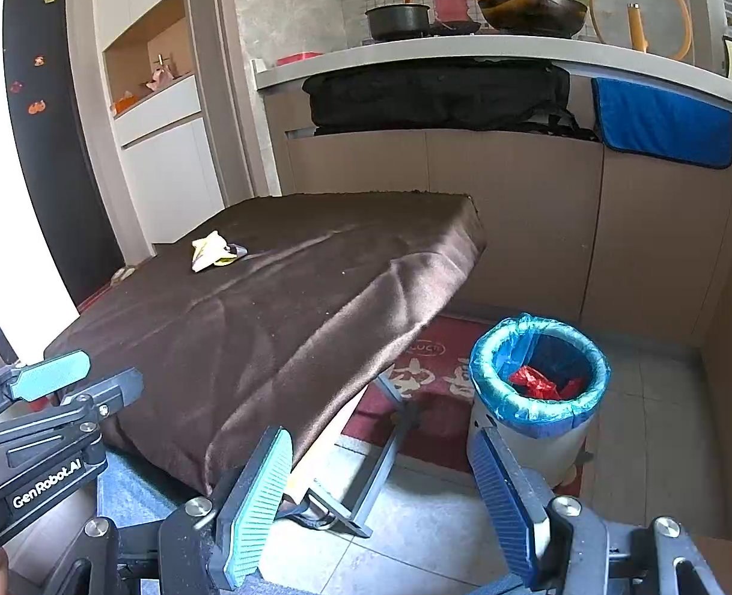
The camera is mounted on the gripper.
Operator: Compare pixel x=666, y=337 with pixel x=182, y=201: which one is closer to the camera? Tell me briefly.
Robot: Pixel x=666, y=337 is in front.
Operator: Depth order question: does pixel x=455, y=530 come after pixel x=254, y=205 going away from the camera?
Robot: No.
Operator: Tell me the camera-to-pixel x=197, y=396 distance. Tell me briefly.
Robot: Somewhere near 30.0 cm.
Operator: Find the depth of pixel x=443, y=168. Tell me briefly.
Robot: Estimated at 91.0 cm.
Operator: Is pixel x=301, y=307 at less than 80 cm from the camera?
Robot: Yes.
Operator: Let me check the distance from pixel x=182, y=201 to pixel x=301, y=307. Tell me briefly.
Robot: Roughly 162.0 cm.
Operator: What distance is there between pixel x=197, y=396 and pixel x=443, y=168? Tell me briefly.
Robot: 82.2 cm or so.
